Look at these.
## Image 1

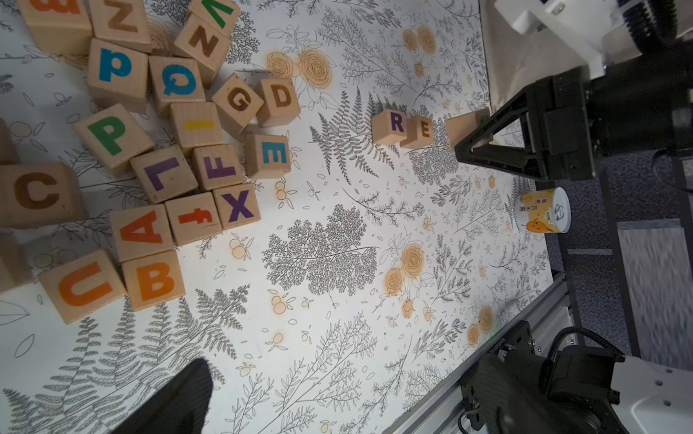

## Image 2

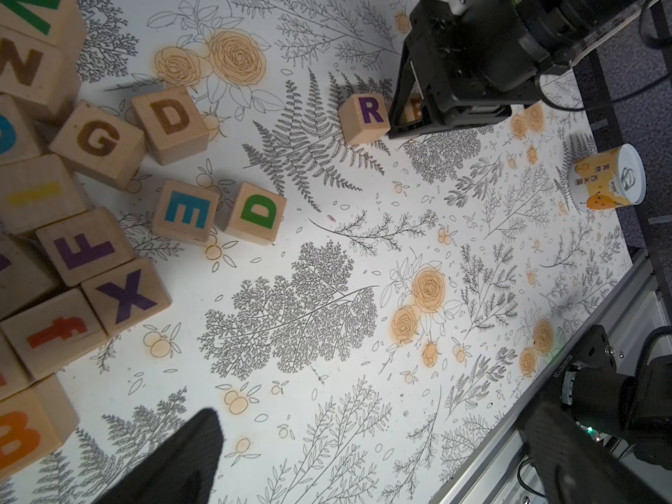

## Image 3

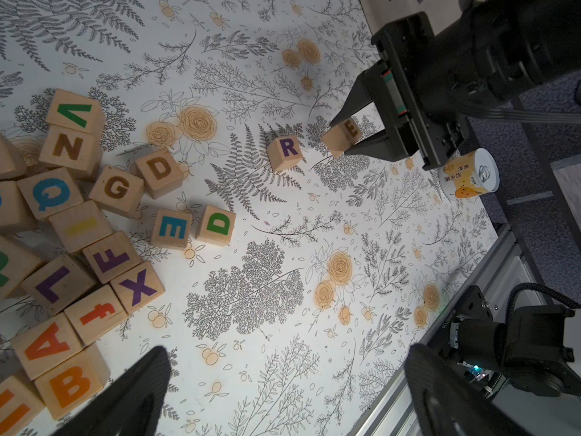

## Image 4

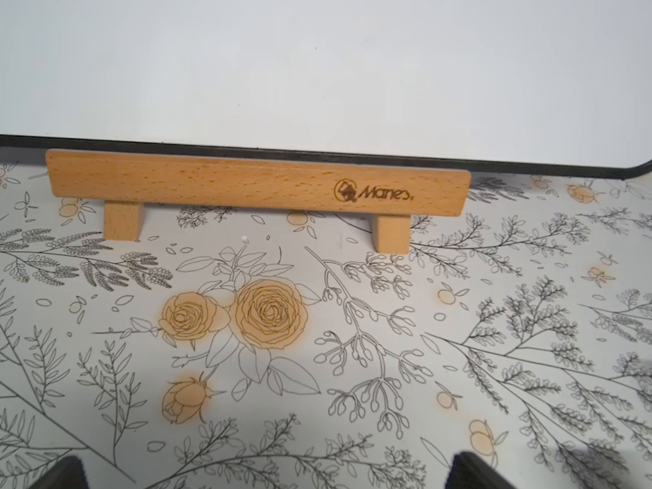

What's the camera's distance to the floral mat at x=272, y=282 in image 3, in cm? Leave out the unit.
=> 27.7
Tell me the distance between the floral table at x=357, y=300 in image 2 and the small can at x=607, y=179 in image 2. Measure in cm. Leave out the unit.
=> 36.2
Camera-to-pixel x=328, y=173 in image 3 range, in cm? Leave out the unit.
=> 34.6
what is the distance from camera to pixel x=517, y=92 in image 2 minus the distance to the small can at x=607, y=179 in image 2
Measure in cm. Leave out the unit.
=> -16.5
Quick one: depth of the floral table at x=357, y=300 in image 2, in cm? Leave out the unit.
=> 26.8
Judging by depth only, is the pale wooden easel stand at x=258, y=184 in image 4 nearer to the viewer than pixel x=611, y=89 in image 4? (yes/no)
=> yes
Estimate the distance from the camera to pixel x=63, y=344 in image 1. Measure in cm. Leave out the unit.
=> 16.8
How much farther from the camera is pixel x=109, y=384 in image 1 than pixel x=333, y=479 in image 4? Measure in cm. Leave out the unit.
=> 2.9
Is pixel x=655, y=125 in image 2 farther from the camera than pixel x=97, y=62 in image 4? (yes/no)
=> yes
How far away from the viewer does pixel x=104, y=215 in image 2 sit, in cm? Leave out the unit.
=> 18.1
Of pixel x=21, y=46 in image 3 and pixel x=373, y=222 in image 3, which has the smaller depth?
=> pixel x=21, y=46 in image 3
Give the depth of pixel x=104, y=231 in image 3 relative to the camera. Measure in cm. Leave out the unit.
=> 18.9
